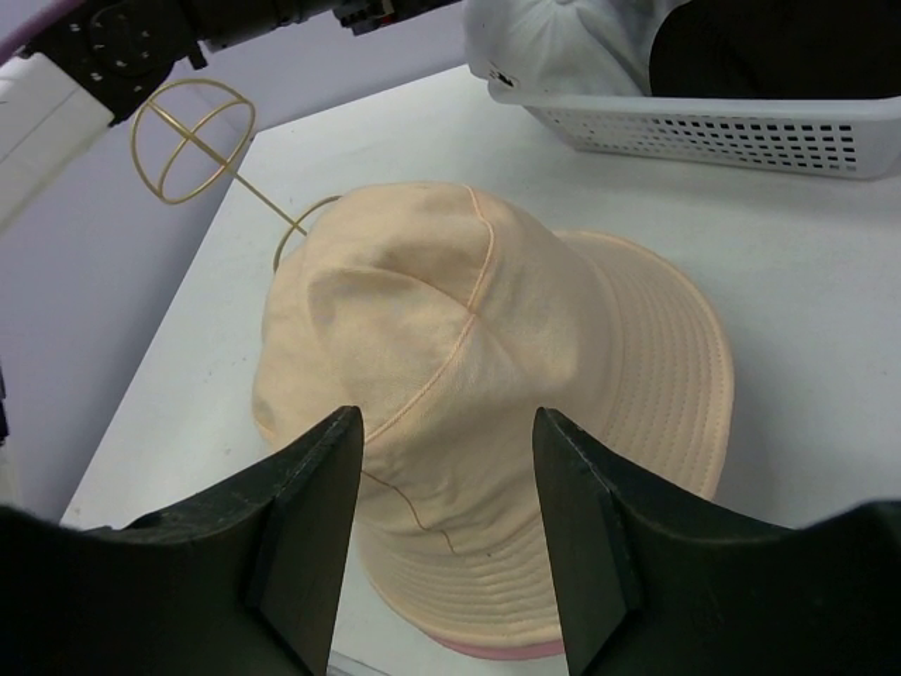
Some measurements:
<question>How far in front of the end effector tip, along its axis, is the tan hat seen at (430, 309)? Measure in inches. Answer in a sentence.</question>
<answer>The gripper's remaining advance to be level with the tan hat seen at (430, 309) is 2.9 in.</answer>
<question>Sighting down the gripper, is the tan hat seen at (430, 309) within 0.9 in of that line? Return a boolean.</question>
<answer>False</answer>
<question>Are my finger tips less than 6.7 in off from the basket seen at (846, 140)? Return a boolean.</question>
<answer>False</answer>
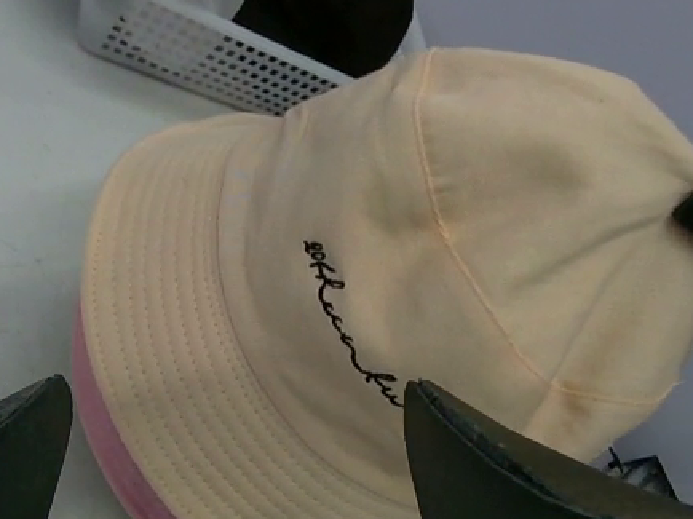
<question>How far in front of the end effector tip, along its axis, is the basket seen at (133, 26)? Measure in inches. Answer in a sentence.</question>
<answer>The gripper's remaining advance to be level with the basket is 15.2 in.</answer>
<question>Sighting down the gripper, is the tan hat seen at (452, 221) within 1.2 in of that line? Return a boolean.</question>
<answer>False</answer>
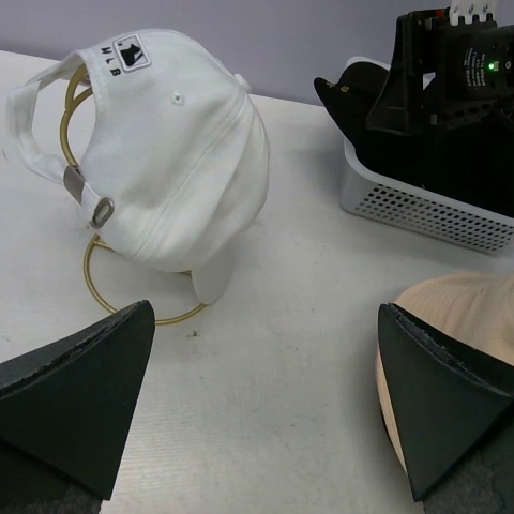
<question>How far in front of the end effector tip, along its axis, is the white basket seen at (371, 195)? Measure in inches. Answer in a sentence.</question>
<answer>The gripper's remaining advance to be level with the white basket is 12.8 in.</answer>
